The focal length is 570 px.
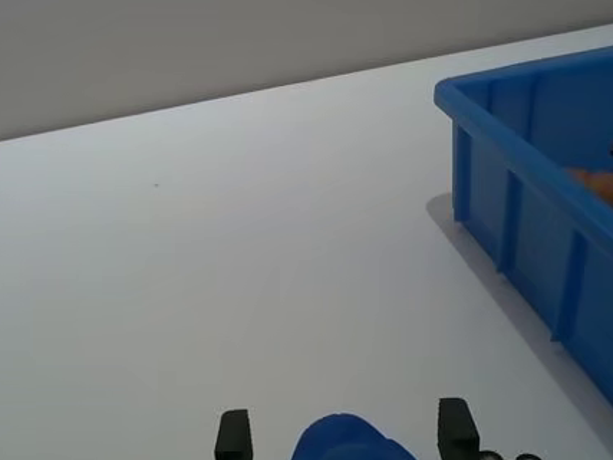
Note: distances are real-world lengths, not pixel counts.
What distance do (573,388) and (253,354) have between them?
0.123m

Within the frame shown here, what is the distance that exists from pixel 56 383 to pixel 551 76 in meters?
0.254

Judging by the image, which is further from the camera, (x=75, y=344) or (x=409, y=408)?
(x=75, y=344)

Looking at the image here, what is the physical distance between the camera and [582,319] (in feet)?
0.652

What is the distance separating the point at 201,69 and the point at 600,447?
37.9cm

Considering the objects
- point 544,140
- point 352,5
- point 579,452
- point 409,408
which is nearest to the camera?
point 579,452

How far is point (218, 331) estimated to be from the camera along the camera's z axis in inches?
9.60

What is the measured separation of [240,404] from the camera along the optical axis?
21.4 centimetres

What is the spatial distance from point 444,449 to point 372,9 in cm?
38.7

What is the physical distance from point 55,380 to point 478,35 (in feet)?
1.443

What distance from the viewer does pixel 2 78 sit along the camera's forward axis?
0.412 metres

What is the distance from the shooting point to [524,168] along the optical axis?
0.645 ft

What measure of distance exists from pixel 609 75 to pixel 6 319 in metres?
0.302

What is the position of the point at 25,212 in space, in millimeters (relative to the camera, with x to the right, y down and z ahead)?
(-161, -10, 325)

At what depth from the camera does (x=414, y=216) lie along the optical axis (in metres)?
0.303

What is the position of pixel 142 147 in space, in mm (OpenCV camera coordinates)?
(-110, -56, 383)

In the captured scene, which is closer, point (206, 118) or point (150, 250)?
point (150, 250)

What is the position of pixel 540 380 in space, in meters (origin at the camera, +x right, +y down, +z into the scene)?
(0.087, 0.056, 0.209)

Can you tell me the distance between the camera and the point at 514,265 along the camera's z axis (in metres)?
0.245

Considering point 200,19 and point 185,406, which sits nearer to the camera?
point 185,406

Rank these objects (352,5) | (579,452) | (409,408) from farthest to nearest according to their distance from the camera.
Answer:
(352,5), (409,408), (579,452)

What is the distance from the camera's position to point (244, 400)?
0.707ft

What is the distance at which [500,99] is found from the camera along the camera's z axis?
0.261 meters
